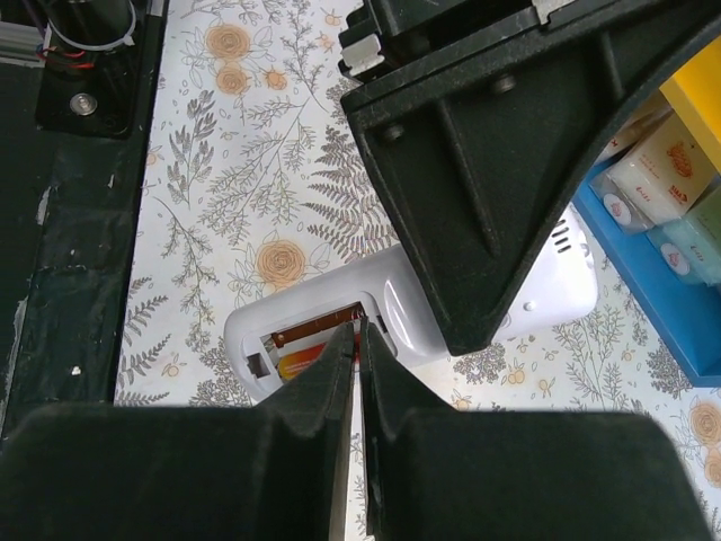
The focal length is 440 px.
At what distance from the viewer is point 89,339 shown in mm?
324

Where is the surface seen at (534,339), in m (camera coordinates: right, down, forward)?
(0.156, 0.058, 0.398)

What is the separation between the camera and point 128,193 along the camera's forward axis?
1.167 ft

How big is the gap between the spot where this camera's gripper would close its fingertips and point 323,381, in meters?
0.06

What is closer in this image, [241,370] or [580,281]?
[580,281]

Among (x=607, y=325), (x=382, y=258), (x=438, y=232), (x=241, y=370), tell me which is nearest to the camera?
(x=438, y=232)

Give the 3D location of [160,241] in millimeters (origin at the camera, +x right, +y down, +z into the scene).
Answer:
(-158, -27, 348)

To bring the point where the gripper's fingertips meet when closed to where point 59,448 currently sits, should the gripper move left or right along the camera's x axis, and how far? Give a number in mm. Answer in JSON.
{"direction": "left", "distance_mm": 21}

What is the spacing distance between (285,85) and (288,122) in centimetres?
3.9

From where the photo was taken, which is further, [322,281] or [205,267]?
[205,267]

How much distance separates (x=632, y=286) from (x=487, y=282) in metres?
0.37

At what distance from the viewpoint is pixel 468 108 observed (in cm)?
11.4

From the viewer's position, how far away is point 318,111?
1.334ft

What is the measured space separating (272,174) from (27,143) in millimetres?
191

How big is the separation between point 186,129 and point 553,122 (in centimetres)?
34.0

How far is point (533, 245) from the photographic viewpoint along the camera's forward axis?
0.12 metres

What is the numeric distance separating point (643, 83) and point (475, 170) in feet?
0.14

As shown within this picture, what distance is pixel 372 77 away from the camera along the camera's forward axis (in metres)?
0.11

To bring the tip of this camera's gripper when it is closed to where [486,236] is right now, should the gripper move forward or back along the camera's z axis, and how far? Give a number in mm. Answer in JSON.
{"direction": "back", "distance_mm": 24}

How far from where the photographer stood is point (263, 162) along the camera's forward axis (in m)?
0.38

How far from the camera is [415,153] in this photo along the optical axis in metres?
0.12

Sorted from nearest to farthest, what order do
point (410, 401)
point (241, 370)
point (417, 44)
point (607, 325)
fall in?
point (410, 401) → point (417, 44) → point (241, 370) → point (607, 325)

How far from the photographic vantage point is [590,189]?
43.6 cm

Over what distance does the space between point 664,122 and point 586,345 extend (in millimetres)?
218

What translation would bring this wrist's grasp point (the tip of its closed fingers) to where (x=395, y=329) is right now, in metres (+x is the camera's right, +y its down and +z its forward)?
(0.013, 0.000, 0.004)

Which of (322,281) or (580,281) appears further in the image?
(322,281)

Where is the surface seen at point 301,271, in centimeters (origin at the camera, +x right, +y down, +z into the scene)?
(-4.9, -0.4, 36.7)
